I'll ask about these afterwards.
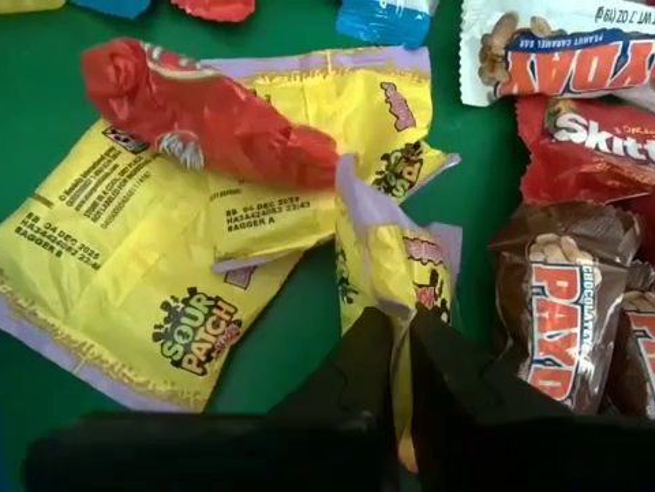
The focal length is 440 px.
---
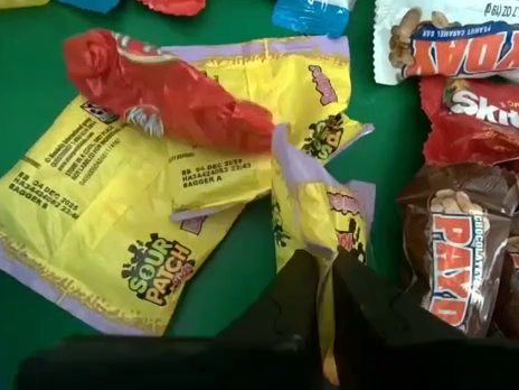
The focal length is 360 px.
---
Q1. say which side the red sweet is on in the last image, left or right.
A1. Left

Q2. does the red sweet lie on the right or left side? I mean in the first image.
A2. Left

